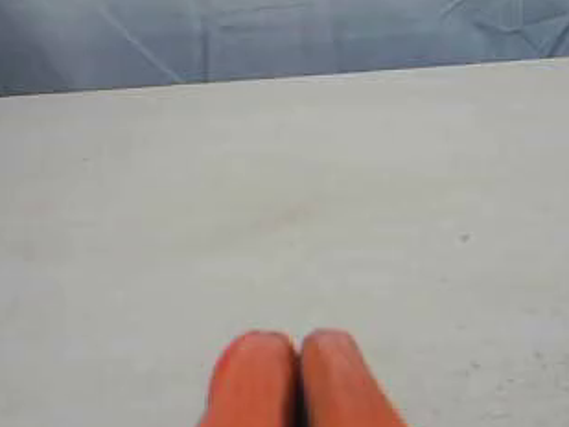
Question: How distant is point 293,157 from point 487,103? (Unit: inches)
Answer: 5.4

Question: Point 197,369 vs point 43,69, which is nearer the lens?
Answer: point 197,369

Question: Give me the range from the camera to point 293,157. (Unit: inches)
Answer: 21.7

